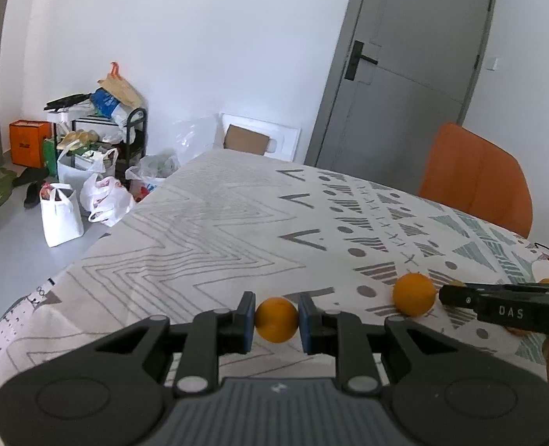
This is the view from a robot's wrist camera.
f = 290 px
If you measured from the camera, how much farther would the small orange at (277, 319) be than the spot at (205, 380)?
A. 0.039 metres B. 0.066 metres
B
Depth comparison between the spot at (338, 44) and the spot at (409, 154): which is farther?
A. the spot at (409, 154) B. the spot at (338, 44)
A
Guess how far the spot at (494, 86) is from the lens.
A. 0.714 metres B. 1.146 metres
B
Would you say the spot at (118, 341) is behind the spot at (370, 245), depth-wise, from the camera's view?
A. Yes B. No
B
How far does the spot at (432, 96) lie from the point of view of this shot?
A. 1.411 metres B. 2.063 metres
A
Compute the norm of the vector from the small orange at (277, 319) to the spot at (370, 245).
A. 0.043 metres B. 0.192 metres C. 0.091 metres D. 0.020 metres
B
